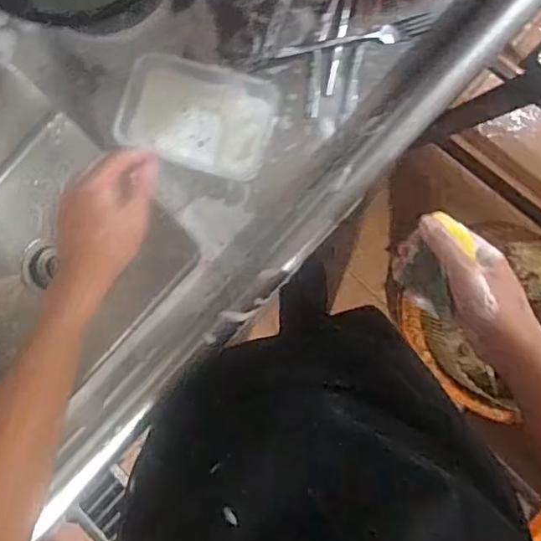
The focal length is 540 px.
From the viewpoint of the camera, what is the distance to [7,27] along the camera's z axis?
0.613m

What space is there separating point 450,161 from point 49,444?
47.70 inches

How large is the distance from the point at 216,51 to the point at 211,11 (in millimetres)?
51

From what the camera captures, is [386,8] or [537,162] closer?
[386,8]

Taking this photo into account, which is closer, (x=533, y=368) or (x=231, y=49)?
(x=533, y=368)

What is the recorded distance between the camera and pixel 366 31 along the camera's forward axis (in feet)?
2.060

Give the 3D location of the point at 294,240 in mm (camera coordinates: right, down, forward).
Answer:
(22, -36, 600)

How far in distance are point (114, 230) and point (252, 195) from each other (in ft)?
0.709

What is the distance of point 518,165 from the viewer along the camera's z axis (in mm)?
1466

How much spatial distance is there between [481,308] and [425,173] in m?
0.978

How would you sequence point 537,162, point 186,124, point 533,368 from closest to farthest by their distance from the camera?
point 533,368 < point 186,124 < point 537,162

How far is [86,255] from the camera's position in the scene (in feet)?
1.488

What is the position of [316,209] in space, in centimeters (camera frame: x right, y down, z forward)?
(4.6, -6.9, 59.7)

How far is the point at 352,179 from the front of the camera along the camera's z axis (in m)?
0.591

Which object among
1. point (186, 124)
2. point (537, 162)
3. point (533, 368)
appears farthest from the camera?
point (537, 162)

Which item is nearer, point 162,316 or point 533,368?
point 533,368

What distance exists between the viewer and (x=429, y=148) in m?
1.402

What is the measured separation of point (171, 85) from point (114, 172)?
18.6cm

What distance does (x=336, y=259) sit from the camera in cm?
146.0

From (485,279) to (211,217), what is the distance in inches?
11.34

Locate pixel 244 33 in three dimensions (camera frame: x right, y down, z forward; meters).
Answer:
(-0.029, -0.291, 0.627)

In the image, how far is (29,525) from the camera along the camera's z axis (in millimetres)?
415

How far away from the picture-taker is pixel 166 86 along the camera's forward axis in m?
0.604
